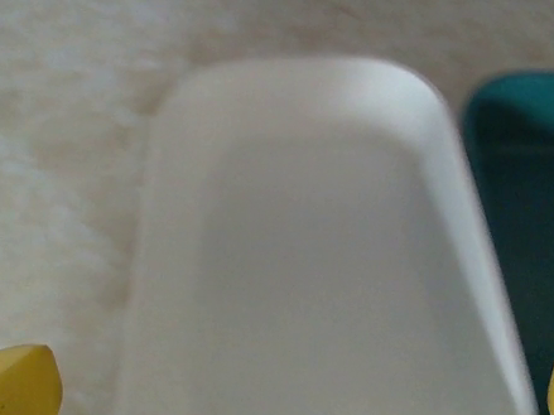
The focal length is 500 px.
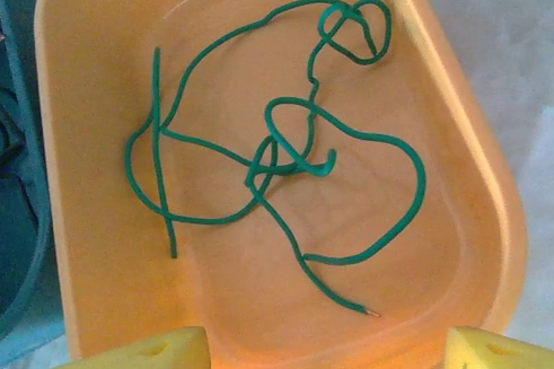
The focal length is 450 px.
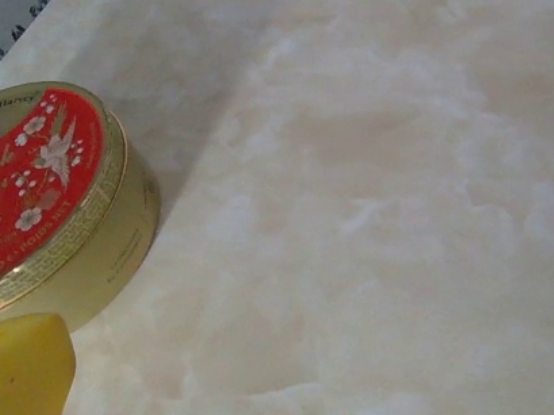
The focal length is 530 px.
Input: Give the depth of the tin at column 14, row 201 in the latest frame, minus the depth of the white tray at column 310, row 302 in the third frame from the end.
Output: -11.0 centimetres.
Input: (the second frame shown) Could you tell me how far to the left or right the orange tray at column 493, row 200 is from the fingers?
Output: Right: 4.7 centimetres.
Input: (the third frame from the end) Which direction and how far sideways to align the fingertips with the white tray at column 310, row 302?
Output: Right: 0.4 centimetres.
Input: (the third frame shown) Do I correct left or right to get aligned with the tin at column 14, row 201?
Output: Left.
